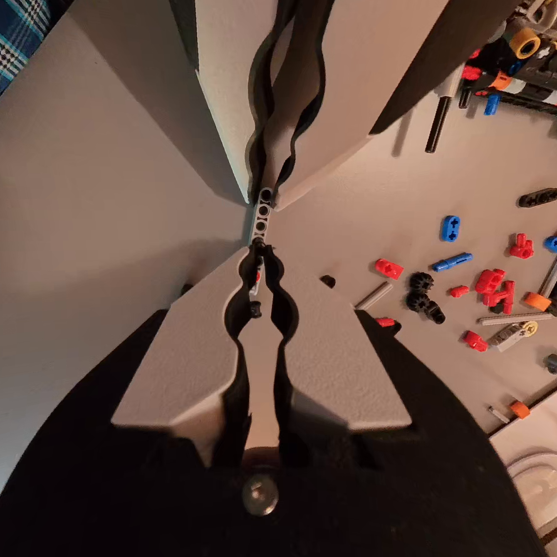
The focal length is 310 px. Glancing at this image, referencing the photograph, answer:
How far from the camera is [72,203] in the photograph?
0.142 m

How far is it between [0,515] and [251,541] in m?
0.041

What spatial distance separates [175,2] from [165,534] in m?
0.124

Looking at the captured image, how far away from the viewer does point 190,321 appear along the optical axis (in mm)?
88

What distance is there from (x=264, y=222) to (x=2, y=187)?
0.120 meters

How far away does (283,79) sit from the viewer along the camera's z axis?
0.145m

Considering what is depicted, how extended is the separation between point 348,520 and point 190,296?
7.2 centimetres

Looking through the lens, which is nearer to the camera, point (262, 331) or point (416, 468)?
point (416, 468)

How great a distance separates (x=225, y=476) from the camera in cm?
5.1

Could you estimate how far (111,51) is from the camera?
12.7cm

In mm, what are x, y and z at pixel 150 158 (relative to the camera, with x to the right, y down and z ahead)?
(-61, -56, 143)

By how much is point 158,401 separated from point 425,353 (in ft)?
0.669

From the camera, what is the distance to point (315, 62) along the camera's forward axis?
0.146 meters

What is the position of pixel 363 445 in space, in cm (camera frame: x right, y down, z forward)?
(1.6, 3.3, 6.1)

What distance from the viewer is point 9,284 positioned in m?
0.147

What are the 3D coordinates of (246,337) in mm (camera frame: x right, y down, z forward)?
(-21, 36, 187)

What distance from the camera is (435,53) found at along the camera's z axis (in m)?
0.081

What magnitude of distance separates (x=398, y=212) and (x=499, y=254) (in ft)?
0.263

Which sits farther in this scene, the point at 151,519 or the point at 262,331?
the point at 262,331

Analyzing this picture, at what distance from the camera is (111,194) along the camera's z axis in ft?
0.475
